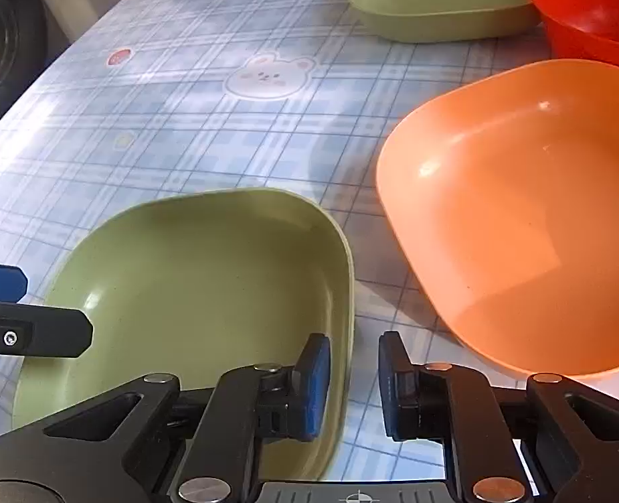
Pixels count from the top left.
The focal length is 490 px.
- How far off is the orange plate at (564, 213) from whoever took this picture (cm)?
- Approx. 19.4 centimeters
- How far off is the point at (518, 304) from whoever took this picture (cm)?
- Approx. 17.9 centimeters
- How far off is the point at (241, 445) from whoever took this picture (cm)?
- Approx. 7.0 centimeters
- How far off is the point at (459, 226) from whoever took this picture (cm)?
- Approx. 20.5 centimeters
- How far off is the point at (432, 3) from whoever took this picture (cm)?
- Approx. 31.9 centimeters
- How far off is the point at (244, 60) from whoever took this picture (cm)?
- Approx. 34.4 centimeters
